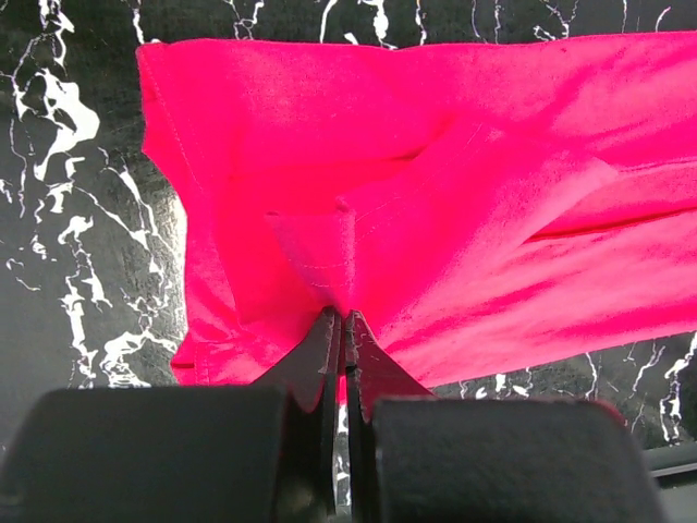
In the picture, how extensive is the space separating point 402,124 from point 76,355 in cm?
24.6

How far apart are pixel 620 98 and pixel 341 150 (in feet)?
0.60

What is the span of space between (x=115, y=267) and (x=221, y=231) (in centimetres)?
7.6

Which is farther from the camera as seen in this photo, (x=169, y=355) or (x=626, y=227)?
(x=626, y=227)

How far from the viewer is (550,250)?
0.29m

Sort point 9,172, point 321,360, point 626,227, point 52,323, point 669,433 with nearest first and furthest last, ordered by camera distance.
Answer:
1. point 321,360
2. point 9,172
3. point 52,323
4. point 626,227
5. point 669,433

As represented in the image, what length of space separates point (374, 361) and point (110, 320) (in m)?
0.23

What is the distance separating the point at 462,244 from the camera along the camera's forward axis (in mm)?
250

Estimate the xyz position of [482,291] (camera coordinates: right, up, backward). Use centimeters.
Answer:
(9.0, -1.8, -28.9)

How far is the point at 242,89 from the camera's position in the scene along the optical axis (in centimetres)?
23.1

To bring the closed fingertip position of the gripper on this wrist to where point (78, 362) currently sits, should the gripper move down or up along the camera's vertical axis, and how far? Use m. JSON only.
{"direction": "down", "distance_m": 0.042}

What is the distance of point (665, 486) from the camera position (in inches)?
14.93

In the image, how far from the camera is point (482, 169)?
25.3 cm

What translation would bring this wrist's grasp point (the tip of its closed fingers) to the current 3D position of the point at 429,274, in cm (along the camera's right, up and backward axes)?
(4.8, 1.4, -10.0)

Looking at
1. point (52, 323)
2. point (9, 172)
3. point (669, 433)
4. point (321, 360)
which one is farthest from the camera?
point (669, 433)

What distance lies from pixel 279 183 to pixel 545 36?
193mm

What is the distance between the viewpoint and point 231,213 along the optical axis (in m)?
0.23

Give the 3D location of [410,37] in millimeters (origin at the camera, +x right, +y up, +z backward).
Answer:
(36, 137, -253)

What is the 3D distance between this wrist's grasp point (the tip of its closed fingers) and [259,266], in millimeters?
96

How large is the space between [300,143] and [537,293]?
0.19m

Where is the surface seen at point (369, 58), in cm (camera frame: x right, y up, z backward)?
(1.1, 11.7, -23.8)

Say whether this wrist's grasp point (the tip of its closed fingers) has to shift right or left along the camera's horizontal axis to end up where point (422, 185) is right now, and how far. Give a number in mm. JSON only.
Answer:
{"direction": "right", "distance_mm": 44}

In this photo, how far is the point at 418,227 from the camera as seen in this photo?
0.817 feet

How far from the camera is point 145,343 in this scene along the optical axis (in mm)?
269

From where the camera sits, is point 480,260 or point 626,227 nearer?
point 480,260

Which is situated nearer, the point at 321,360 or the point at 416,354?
the point at 321,360

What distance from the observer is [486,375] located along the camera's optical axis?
308 millimetres
